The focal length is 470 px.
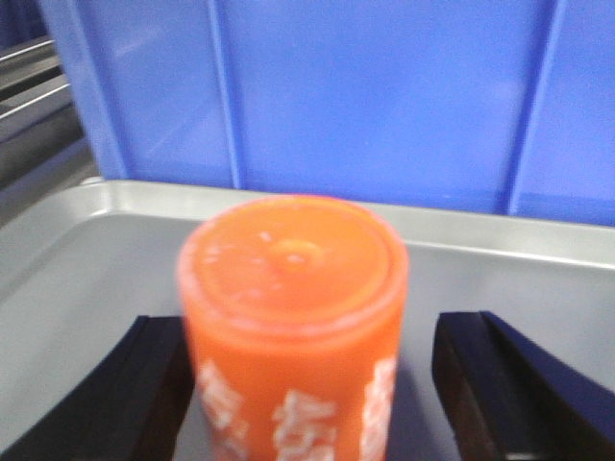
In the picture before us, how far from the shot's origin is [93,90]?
0.248 meters

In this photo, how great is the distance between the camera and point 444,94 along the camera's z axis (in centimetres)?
21.5

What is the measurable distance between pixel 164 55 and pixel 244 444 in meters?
0.194

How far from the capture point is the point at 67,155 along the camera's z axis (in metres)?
0.345

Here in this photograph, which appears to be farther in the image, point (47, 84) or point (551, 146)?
point (47, 84)

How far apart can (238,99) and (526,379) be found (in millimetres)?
193

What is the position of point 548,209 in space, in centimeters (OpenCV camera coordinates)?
(11.7, -0.2, 23.3)

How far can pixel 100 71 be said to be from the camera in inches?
9.56

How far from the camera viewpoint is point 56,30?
0.758 ft

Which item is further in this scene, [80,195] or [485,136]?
[80,195]

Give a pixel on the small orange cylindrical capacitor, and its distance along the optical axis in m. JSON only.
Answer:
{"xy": [292, 318], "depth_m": 0.081}

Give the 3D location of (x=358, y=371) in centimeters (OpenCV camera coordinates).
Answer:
(0.9, 2.9, 8.7)

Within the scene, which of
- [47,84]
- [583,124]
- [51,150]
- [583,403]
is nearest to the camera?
[583,403]

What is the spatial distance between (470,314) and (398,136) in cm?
14.1

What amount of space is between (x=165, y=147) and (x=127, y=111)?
26mm

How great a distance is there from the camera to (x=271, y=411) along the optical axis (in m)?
0.088

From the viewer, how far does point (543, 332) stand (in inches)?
7.36

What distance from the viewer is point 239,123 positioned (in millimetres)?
245

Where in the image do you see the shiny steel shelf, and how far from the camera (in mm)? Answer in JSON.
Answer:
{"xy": [509, 279], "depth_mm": 213}
